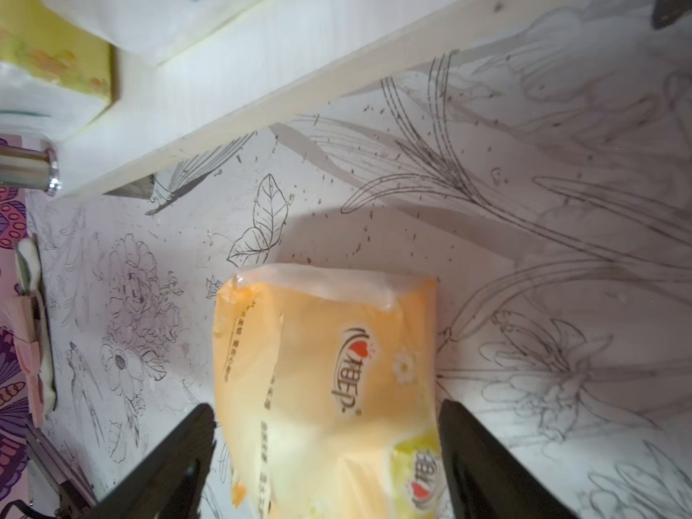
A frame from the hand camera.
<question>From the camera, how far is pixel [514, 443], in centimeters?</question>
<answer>11.9 centimeters.</answer>
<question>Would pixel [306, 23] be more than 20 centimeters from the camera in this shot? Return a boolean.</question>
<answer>False</answer>
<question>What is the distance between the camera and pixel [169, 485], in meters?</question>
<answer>0.069 meters.</answer>
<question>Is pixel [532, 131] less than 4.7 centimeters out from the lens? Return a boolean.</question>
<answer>False</answer>
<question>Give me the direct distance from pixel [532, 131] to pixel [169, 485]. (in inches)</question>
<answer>6.0 inches.</answer>
